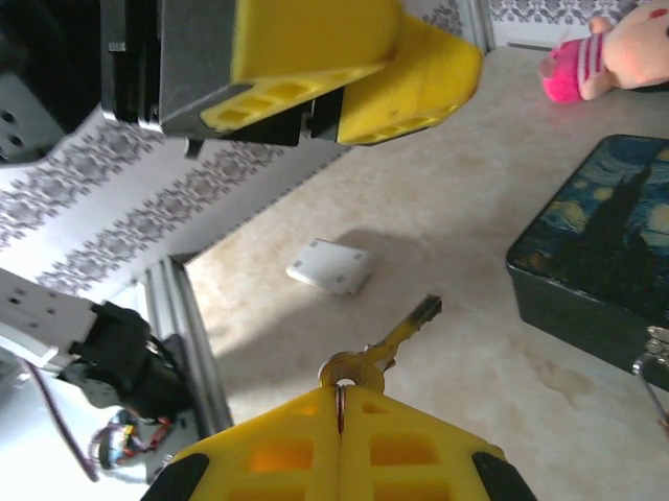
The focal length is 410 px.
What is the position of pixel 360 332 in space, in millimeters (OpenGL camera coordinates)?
(28, -86, -456)

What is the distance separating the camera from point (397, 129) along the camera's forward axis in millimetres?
166

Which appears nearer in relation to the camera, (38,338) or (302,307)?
(38,338)

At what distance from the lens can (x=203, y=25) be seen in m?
0.10

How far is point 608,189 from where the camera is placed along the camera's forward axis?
0.34 m

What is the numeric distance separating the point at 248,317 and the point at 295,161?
13.71 inches

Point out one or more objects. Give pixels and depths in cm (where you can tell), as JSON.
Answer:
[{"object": "brass key", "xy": [394, 335]}, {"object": "box", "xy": [601, 256], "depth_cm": 30.1}, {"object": "white plate", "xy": [332, 265], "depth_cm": 50.9}]

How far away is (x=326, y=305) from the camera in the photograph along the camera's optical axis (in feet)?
1.66

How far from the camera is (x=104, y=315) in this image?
416 millimetres

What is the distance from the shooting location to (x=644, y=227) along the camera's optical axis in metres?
0.30

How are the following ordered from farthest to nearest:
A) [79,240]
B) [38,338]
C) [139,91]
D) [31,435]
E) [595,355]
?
[79,240] > [31,435] > [38,338] > [595,355] > [139,91]

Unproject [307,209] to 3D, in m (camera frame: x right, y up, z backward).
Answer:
(-0.043, 0.074, -0.664)

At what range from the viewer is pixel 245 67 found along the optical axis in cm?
9.2

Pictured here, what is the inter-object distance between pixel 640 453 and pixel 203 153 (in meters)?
0.67

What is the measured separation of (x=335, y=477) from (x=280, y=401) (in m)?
0.40

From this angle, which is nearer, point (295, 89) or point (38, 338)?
point (295, 89)

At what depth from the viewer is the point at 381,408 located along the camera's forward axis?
0.08 meters

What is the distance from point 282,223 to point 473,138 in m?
0.32
